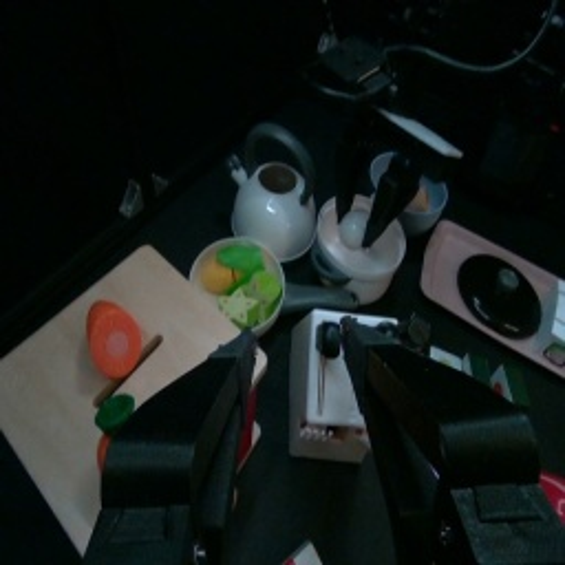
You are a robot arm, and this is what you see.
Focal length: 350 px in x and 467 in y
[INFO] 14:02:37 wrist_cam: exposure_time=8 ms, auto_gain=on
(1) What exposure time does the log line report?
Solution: 8 ms
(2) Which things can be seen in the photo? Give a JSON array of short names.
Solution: ["toy kettle", "wooden cutting board", "pan with toy food", "lidded pot", "bowl", "pink toy stove", "white box", "black gripper fingers"]
(3) What's the distance to the pink tray @ <444, 259> from the camera position?
Solution: 35.3 centimetres.
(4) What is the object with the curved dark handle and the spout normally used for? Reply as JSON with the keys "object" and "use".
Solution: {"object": "kettle", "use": "boiling and pouring water"}
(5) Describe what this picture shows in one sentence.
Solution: A dimly lit dark surface holds a toy kitchen set, including a kettle, a pot, a pan of toy food and a wooden board, with black robot grippers reaching over it.
(6) Camera-wise, the spot at pixel <409, 305> or the cutting board @ <62, 389>, which is closer?
Solution: The cutting board @ <62, 389> is closer to the camera.
